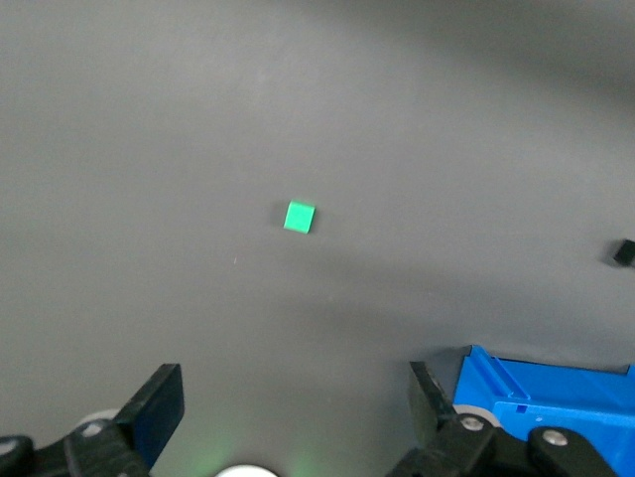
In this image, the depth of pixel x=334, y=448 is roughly 0.68m.
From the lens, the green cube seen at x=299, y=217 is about 0.55m away.
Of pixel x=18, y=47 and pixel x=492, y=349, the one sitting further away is pixel x=492, y=349.
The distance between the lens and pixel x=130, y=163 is 0.56m.
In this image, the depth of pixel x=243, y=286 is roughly 0.61m.
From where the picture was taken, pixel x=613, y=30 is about 0.51m away.
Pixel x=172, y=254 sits 0.59m from the camera.
